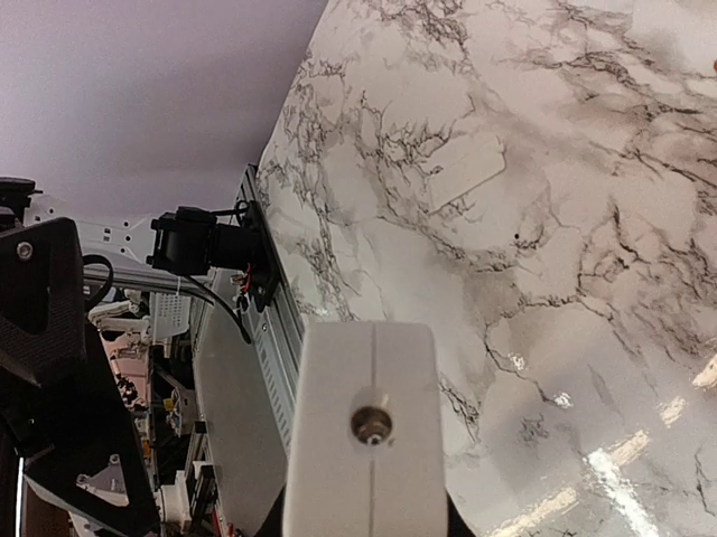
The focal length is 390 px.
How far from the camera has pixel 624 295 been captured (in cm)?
13.6

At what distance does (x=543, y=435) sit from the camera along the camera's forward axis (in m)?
0.157

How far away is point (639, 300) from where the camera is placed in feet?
0.425

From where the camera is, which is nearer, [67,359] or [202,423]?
[67,359]

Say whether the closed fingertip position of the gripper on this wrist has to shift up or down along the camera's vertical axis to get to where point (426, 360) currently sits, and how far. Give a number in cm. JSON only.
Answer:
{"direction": "up", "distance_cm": 3.2}

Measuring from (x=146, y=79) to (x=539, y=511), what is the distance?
0.696m

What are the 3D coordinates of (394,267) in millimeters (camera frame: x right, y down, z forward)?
(33, 2, 277)

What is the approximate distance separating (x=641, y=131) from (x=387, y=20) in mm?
288

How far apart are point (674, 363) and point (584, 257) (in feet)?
0.210

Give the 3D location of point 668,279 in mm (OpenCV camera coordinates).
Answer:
(128, 5, 119)

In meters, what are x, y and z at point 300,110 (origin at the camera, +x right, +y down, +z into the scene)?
(-0.066, -0.212, 0.494)

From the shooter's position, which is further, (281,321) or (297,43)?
(297,43)

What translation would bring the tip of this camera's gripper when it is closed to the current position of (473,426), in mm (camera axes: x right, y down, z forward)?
(67, 39, 101)

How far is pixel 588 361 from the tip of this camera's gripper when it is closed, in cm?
11.6

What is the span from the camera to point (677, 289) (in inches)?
4.52

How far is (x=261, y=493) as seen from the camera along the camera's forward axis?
44.3cm

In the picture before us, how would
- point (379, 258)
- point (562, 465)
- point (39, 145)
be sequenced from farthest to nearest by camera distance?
point (39, 145)
point (379, 258)
point (562, 465)

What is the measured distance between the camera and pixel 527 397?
0.558 ft

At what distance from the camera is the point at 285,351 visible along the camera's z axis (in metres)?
0.425

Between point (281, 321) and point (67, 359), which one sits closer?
point (67, 359)

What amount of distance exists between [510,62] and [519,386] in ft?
0.617

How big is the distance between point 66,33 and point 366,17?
0.464 metres

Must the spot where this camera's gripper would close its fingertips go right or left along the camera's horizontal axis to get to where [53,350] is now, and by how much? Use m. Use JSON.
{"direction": "left", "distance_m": 0.077}

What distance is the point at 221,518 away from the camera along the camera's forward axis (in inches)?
24.16

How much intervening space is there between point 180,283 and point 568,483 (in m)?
0.790

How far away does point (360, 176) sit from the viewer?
0.336 metres

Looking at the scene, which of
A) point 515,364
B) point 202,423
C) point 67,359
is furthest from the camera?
point 202,423
